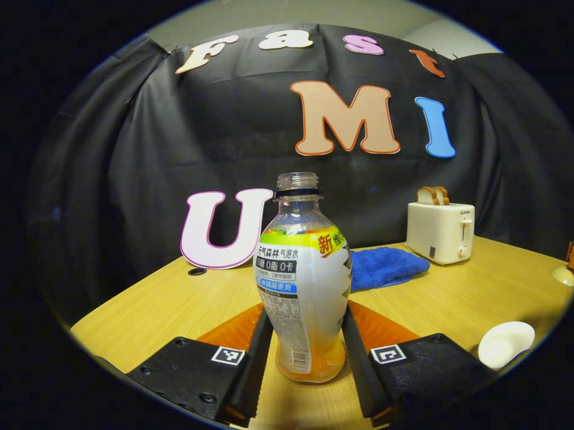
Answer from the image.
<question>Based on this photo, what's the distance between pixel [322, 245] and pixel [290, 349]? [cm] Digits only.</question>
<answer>8.8</answer>
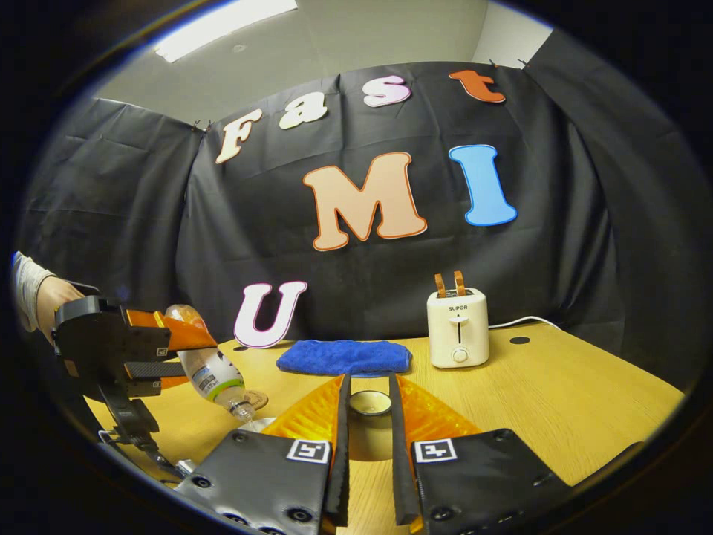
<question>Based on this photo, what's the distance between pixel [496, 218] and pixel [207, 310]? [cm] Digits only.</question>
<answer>125.3</answer>
